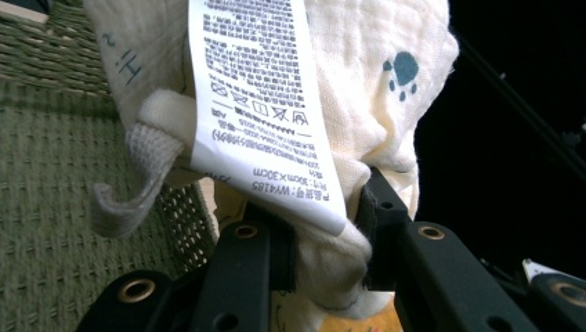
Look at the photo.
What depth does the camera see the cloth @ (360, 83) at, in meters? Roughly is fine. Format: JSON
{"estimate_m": 0.09}
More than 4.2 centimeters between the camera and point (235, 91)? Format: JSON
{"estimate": true}
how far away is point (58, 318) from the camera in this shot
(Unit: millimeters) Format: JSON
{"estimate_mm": 199}
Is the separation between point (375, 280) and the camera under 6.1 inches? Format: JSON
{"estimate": true}
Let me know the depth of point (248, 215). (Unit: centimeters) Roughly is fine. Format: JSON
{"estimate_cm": 9}
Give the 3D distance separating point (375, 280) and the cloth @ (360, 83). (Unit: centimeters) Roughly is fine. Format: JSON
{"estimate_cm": 6}
